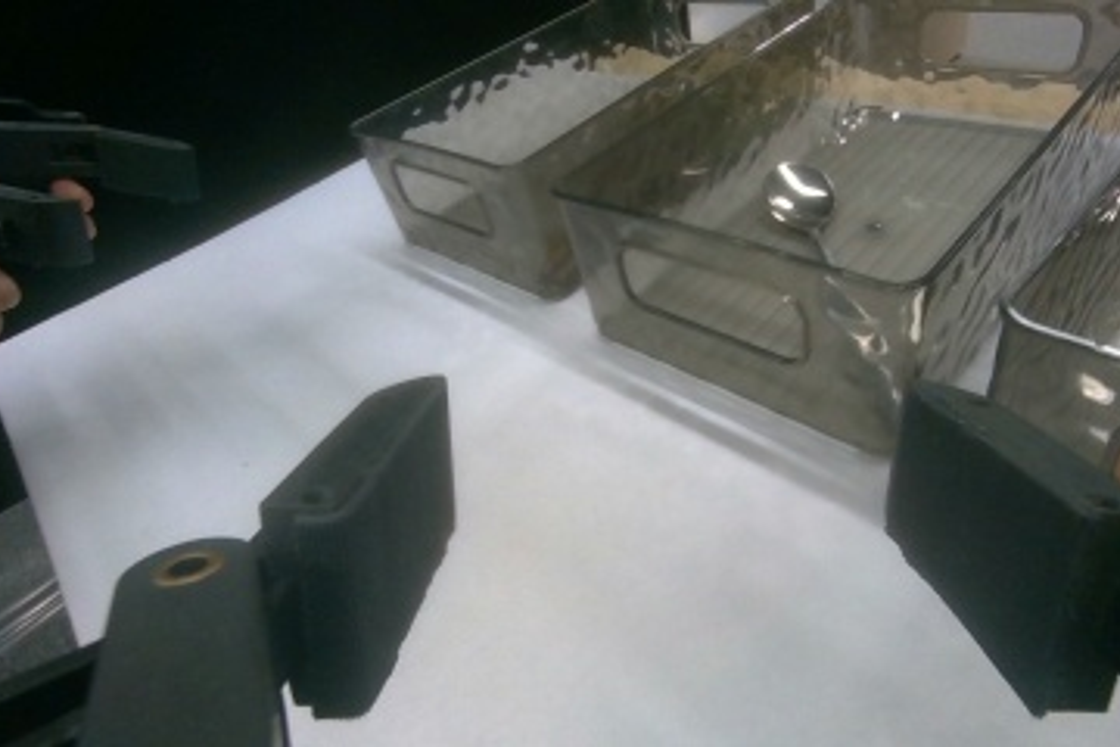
Q1. From this photo, how wide is the metal spoon in inches? Reply in plain English.
A1. The metal spoon: about 1.4 in.

Q2. Depth to the metal spoon, please. I need it in inches. Reply in plain English.
A2. It's roughly 13.4 in from the lens.

